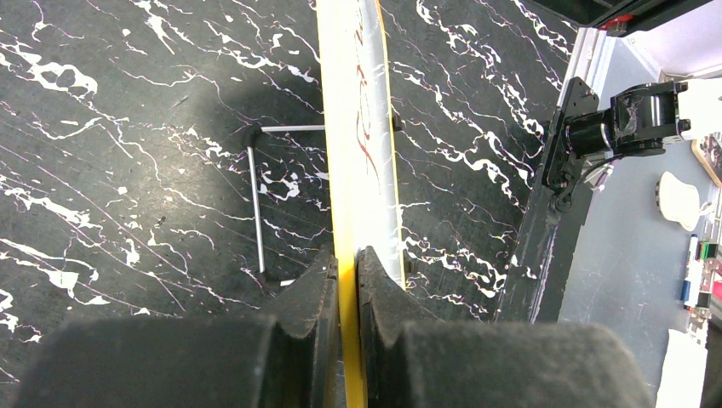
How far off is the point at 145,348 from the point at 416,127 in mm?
435

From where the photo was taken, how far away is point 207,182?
1.094 feet

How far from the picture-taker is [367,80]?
0.646 ft

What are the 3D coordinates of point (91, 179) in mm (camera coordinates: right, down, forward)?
(-212, -23, 293)

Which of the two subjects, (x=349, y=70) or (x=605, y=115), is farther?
(x=605, y=115)

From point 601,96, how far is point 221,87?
62.0cm

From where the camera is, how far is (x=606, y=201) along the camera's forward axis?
61.4 cm

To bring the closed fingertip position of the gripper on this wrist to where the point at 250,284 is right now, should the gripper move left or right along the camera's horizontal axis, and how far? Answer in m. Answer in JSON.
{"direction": "left", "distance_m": 0.095}

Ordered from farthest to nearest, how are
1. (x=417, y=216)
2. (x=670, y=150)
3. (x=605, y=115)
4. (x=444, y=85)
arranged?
1. (x=670, y=150)
2. (x=605, y=115)
3. (x=444, y=85)
4. (x=417, y=216)

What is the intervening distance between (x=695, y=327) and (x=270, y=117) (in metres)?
0.906

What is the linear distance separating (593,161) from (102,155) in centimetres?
63.5

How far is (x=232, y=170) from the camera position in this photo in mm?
343

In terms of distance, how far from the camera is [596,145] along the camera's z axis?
530mm

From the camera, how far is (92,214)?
29.3 centimetres

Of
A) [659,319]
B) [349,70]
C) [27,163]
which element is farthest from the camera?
[659,319]

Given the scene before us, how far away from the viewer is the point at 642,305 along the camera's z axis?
647 mm

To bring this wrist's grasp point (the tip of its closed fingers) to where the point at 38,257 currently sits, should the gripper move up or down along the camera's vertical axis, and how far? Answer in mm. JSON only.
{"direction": "down", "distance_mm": 21}

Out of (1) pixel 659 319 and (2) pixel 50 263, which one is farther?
(1) pixel 659 319

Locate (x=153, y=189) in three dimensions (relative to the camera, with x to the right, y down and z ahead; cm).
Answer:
(-17.2, -1.6, 31.3)

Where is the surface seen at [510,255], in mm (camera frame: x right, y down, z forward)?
(214, 65, 502)

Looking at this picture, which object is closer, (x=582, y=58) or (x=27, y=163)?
(x=27, y=163)

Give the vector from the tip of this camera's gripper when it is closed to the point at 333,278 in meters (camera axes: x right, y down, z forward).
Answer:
(-0.004, 0.002, -0.045)

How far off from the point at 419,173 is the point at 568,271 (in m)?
0.308

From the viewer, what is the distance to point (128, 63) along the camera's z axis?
310mm

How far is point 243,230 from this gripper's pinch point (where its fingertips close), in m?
0.221

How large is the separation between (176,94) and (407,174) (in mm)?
253

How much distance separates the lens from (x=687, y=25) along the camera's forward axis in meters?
0.637
